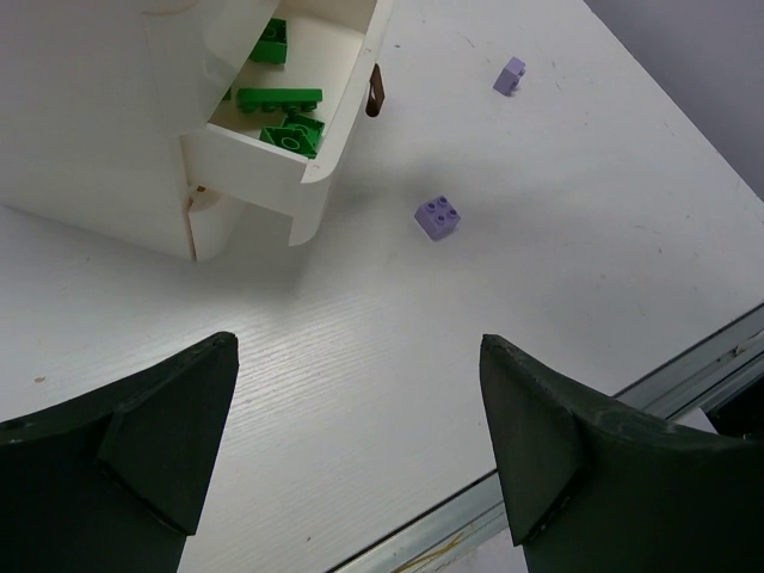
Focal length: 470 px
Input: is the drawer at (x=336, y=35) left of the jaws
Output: yes
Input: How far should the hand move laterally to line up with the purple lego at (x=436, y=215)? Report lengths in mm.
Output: right 66 mm
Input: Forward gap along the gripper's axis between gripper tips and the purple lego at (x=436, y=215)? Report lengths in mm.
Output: around 270 mm
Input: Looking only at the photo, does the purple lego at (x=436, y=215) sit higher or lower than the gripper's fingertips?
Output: higher
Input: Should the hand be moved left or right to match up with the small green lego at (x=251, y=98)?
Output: left
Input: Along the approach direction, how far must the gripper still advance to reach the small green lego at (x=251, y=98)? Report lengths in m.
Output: around 0.253 m
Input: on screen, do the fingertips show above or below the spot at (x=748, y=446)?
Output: above
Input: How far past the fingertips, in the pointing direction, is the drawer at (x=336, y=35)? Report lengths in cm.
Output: around 38.8 cm
